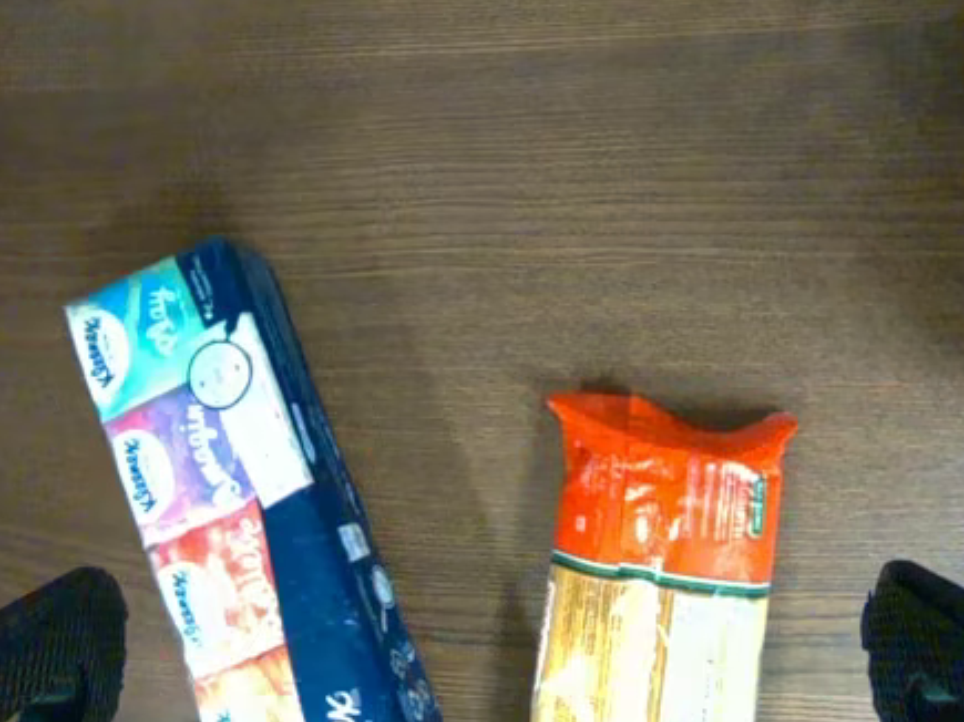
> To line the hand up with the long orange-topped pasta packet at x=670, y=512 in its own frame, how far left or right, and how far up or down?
Right by 2.3 inches; down by 3.9 inches.
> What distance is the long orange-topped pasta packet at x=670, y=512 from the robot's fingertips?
7.2 inches.
